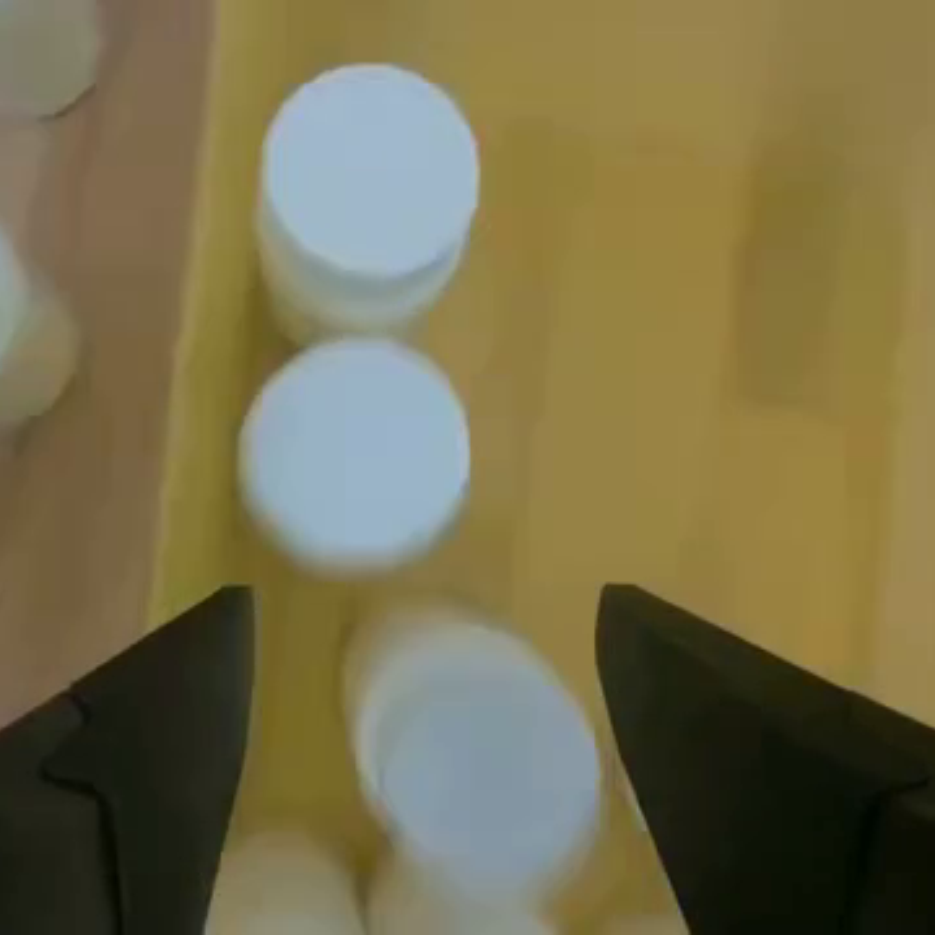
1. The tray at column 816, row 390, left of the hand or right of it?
right
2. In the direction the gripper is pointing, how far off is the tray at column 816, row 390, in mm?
~115 millimetres
